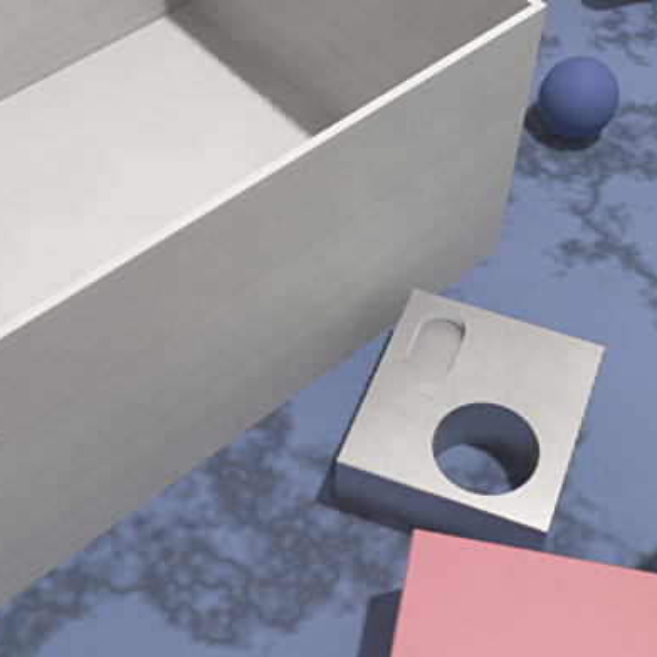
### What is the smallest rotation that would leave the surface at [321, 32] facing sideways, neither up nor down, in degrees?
0 deg.

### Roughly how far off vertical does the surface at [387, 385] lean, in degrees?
90 deg.

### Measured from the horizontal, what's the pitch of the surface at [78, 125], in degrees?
0 deg.

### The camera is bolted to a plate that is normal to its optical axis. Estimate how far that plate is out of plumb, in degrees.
54 deg.

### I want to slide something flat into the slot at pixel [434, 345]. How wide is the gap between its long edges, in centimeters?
2cm.

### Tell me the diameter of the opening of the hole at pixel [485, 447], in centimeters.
4cm.

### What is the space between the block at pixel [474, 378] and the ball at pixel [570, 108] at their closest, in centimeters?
14cm.

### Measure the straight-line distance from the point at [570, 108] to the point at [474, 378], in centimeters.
17cm.

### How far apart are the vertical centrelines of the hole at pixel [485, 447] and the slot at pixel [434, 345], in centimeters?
5cm.

